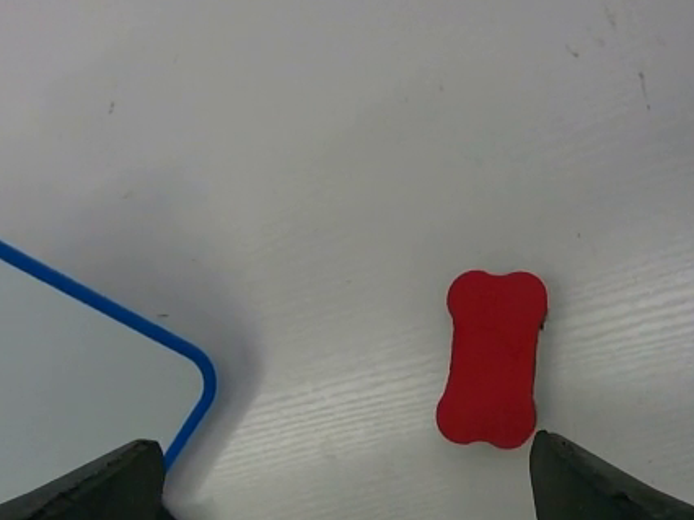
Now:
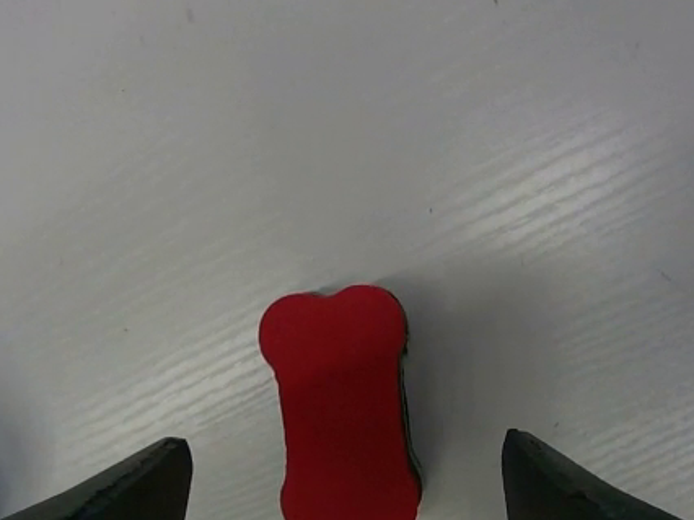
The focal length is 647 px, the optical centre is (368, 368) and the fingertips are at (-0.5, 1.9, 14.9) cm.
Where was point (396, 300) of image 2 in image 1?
[544, 287]
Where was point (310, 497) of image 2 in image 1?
[457, 410]
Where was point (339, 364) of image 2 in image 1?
[498, 321]
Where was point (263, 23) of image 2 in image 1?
[488, 99]
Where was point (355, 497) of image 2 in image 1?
[490, 414]
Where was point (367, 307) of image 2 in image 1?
[523, 288]
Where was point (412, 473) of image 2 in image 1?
[533, 407]
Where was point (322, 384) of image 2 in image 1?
[482, 334]
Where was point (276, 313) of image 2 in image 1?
[462, 281]
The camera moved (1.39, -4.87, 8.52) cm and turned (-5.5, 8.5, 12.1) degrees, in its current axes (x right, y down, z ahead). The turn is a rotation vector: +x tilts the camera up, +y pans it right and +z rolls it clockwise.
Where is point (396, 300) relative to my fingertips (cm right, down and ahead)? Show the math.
Match in image 1: (544, 287)
Lens distortion: small
Without the rotation = (544, 287) rotated by (5.5, -8.5, -12.1) degrees = (420, 201)
Shift in y = 201 - 300 = -99 px
Pixels from centre = 201 - 368 = -167 px
Depth = (focal length * move down - pixels from centre * move ahead) / shift = (647 * (-4.87) - (-167) * 8.52) / (-99) = (-3150.89 - (-1422.84)) / (-99) = -1728.05 / (-99) = 17.5 cm
Right of the camera = (x - centre x) * depth / focal length = (396 - 368) * 17.5 / 647 = 0.8 cm
Down from the camera = (y - centre y) * depth / focal length = (300 - 368) * 17.5 / 647 = -1.8 cm
Offset = (right, down, depth) - fingertips = (0.8, -1.8, 17.5) - (-0.5, 1.9, 14.9) = (1.3, -3.7, 2.6) cm
Between the fingers? no
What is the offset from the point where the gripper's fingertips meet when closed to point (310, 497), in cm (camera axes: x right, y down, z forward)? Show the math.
Match in image 1: (457, 410)
Lens distortion: small
Without the rotation = (457, 410) rotated by (5.5, -8.5, -12.1) degrees = (361, 339)
Shift in y = 339 - 497 = -158 px
Pixels from centre = 339 - 368 = -29 px
Depth = (focal length * move down - pixels from centre * move ahead) / shift = (647 * (-4.87) - (-29) * 8.52) / (-158) = (-3150.89 - (-247.08)) / (-158) = -2903.81 / (-158) = 18.4 cm
Right of the camera = (x - centre x) * depth / focal length = (310 - 368) * 18.4 / 647 = -1.6 cm
Down from the camera = (y - centre y) * depth / focal length = (497 - 368) * 18.4 / 647 = 3.7 cm
Offset = (right, down, depth) - fingertips = (-1.6, 3.7, 18.4) - (-0.5, 1.9, 14.9) = (-1.1, 1.8, 3.5) cm
Between the fingers? no
